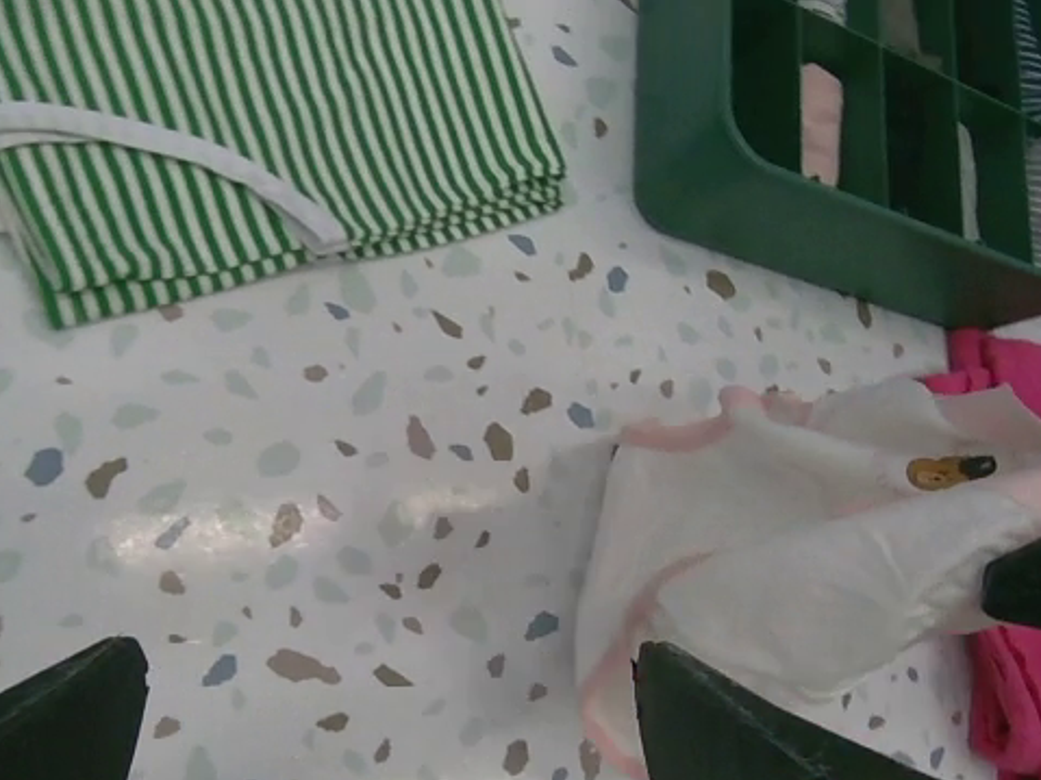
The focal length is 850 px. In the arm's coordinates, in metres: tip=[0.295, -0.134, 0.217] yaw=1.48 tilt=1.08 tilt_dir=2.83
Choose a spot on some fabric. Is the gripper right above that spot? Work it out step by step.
Fabric: pixel (168, 144)
Where the gripper would land: (214, 674)
Error right in the image ≈ -0.033 m
Error up in the image ≈ 0.215 m
Image right, in the arm's axes = (cos(yaw), sin(yaw)) = (cos(1.48), sin(1.48)) = (0.091, 0.996)
Image up, in the arm's axes = (-sin(yaw), cos(yaw)) = (-0.996, 0.091)
Move = error right × image right + error up × image up = -0.033 × (0.091, 0.996) + 0.215 × (-0.996, 0.091) = (-0.217, -0.013) m
Goal = tip + move = (0.295, -0.134) + (-0.217, -0.013) = (0.078, -0.147) m
Length of the move = √((-0.217)² + (-0.013)²) = 0.217 m
Lined up (within 0.02 m)? 0.217 ≥ 0.02, so no
